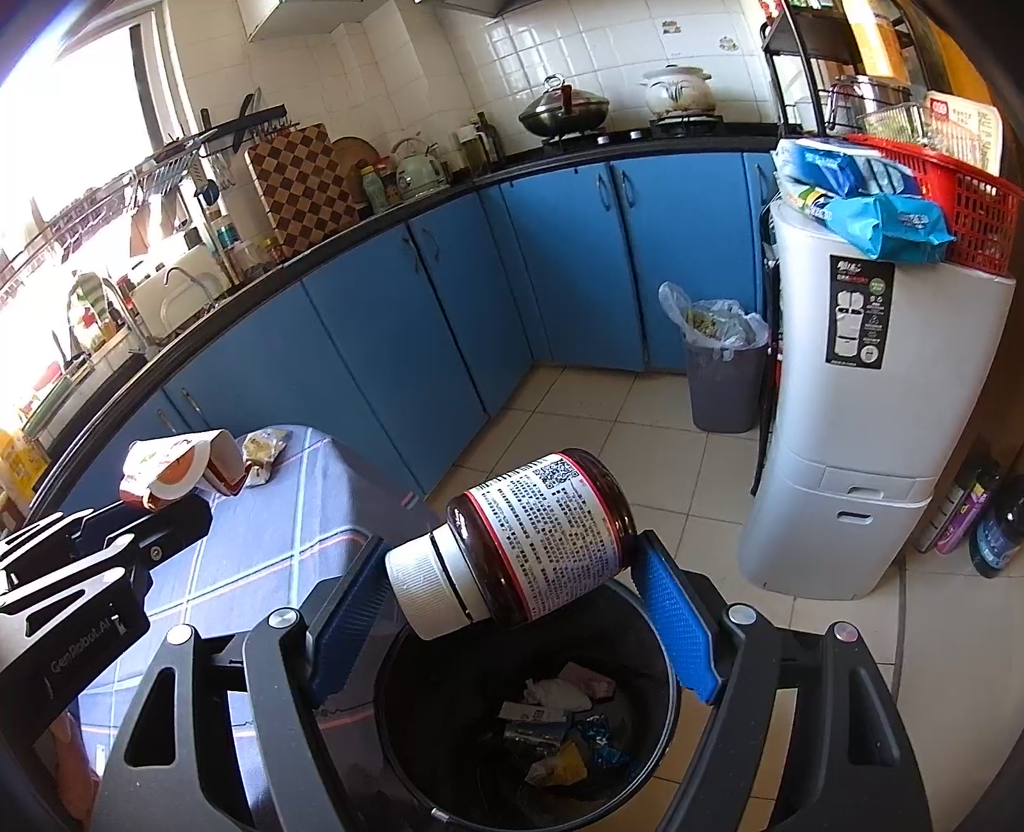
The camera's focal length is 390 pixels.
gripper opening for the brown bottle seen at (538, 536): 4.0 centimeters.
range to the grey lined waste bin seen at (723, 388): 92.6 centimeters.
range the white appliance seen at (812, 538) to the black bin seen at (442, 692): 62.7 centimeters.
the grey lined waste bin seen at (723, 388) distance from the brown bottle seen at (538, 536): 100.5 centimeters.
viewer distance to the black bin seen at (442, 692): 33.0 centimeters.
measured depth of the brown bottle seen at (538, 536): 9.8 centimeters.
